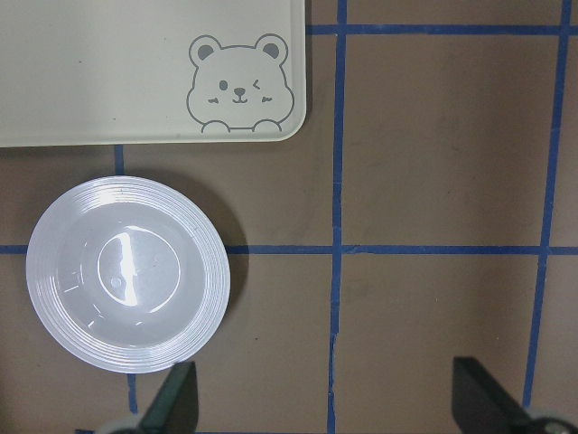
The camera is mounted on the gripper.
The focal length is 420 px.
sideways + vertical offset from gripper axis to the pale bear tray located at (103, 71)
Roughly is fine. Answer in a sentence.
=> You'd go 0.21 m to the left and 0.19 m up.
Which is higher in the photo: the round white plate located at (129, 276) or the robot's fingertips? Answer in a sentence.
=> The round white plate located at (129, 276) is higher in the photo.
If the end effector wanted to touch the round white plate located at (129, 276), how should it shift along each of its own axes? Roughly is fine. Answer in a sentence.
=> In the gripper's own frame, the offset from the fingertips to the round white plate located at (129, 276) is 0.20 m to the left, 0.04 m down and 0.32 m forward.
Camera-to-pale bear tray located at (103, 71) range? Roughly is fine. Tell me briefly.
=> About 0.45 m from the camera.
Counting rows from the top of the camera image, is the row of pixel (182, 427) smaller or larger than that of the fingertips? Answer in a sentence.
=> The row number is larger for pixel (182, 427).
